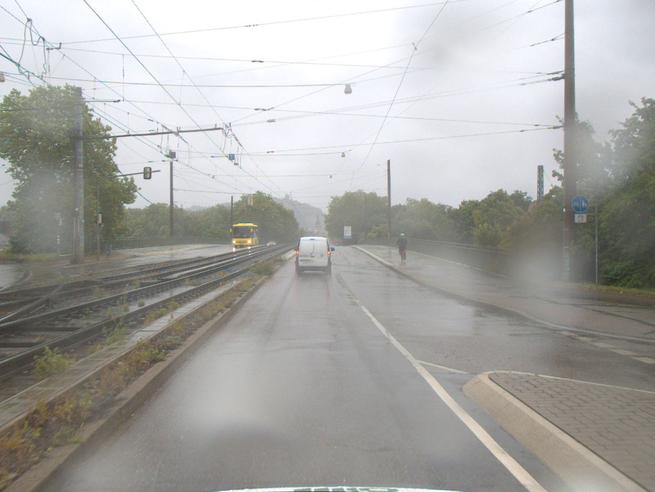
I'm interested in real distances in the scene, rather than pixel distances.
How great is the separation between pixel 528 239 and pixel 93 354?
22512mm

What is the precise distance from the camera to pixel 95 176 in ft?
196

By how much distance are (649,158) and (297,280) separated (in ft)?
51.4

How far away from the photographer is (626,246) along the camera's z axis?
23.0m

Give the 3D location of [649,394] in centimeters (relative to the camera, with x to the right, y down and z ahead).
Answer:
(301, 132, 626)

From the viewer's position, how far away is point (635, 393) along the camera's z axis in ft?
20.9

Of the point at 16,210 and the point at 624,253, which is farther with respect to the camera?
the point at 16,210

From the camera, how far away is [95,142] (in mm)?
56974

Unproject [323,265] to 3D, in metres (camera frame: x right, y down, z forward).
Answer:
(-0.19, 0.87, 31.02)

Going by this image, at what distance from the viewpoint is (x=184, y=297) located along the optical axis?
685 inches

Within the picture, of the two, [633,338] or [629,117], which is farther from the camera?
[629,117]

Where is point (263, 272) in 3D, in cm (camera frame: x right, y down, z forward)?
(-276, 110, 2861)

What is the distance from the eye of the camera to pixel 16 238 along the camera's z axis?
58.4m

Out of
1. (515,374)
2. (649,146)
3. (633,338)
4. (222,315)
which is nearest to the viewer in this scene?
(515,374)

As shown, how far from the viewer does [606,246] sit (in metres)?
26.4

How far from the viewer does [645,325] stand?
1289 centimetres

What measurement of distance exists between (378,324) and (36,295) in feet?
33.9

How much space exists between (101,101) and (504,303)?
13698 mm

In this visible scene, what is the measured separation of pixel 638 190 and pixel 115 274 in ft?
68.9

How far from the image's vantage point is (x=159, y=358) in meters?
7.91

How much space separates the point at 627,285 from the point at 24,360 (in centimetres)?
2017

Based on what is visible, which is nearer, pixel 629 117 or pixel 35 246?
pixel 629 117

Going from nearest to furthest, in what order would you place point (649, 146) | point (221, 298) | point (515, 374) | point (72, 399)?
point (72, 399)
point (515, 374)
point (221, 298)
point (649, 146)
